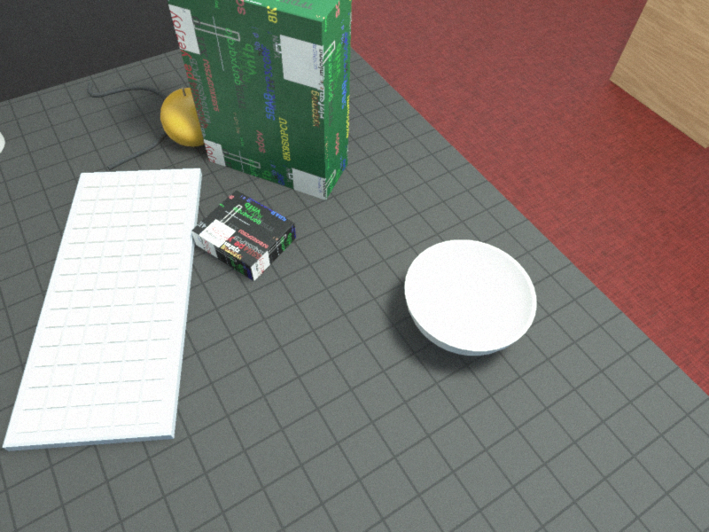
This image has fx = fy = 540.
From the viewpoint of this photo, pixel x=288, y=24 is 0.44 meters away.
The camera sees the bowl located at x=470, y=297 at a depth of 0.53 meters.
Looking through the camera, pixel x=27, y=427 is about 0.43 meters away.
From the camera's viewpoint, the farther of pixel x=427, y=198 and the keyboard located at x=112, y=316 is pixel x=427, y=198.
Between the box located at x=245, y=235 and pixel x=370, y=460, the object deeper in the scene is the box located at x=245, y=235.
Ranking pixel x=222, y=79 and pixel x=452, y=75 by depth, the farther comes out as pixel x=452, y=75.
